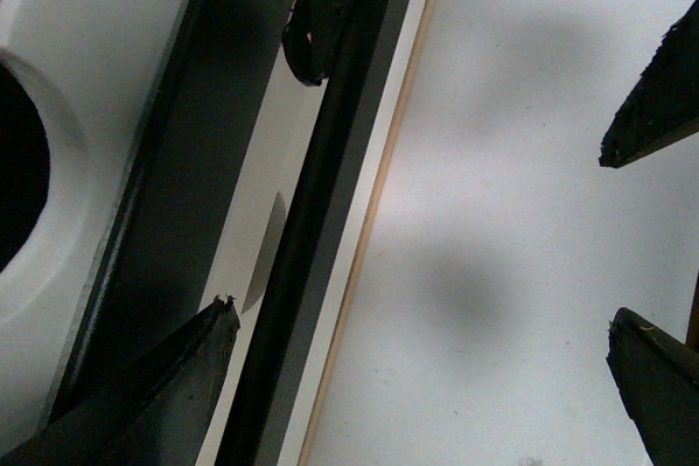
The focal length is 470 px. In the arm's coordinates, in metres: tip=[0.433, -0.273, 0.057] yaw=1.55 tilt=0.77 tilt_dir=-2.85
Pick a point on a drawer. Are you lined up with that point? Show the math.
Drawer: pixel (95, 23)
Where the gripper would land if it went straight down: (465, 301)
Offset right in the image ~ -0.040 m
Offset up in the image ~ 0.041 m
Image right, in the arm's axes = (cos(yaw), sin(yaw)) = (cos(1.55), sin(1.55)) = (0.021, 1.000)
Image up, in the arm's axes = (-sin(yaw), cos(yaw)) = (-1.000, 0.021)
Move = offset right * image right + offset up * image up = -0.040 * (0.021, 1.000) + 0.041 * (-1.000, 0.021) = (-0.042, -0.039) m
Goal = tip + move = (0.433, -0.273) + (-0.042, -0.039) = (0.391, -0.312) m
Length of the move = sqrt((-0.042)**2 + (-0.039)**2) = 0.057 m
Lined up (within 0.02 m)? 0.057 >= 0.02, so no
